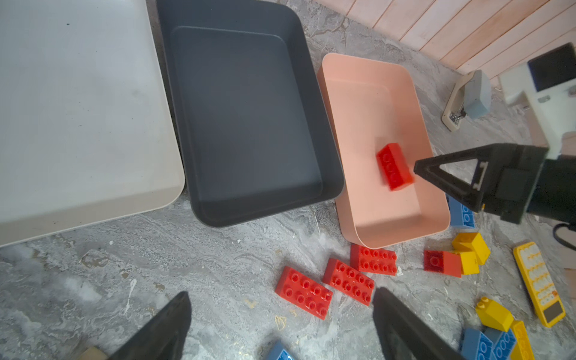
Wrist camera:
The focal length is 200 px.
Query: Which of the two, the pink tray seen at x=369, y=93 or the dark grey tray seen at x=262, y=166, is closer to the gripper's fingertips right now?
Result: The dark grey tray.
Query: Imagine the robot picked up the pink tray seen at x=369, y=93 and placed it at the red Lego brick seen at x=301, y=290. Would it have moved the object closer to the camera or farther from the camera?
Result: Closer.
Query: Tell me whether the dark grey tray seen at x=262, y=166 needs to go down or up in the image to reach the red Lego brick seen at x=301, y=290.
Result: Down.
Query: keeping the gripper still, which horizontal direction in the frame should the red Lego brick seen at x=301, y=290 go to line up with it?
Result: Left.
